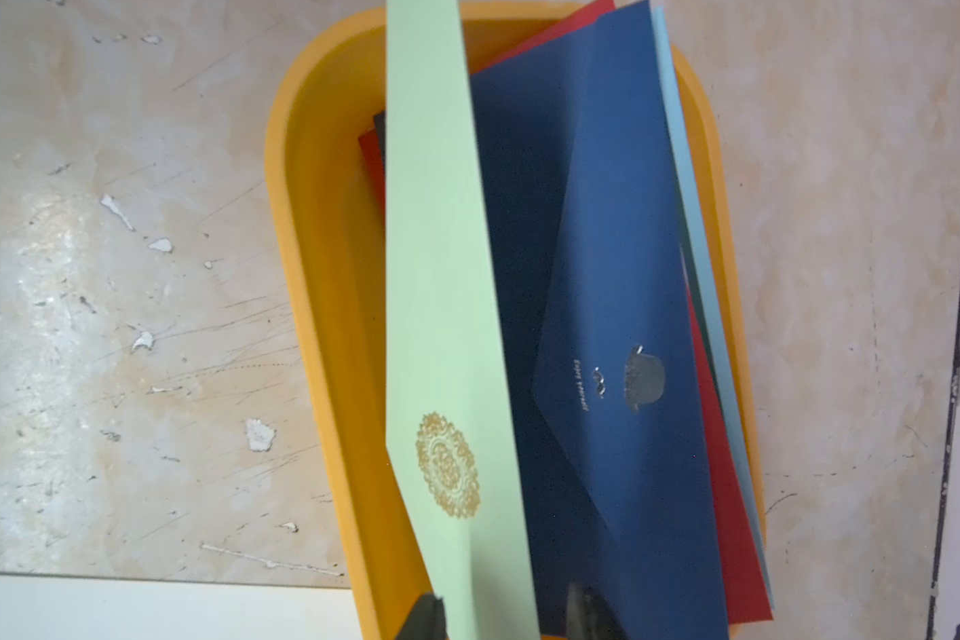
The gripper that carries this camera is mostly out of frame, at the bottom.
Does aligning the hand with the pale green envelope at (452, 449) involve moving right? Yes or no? no
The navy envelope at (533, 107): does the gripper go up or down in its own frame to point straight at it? up
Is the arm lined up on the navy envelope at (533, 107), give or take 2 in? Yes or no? no
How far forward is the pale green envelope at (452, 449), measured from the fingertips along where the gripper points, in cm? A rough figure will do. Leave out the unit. 3
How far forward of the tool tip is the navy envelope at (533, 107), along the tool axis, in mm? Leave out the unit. 112
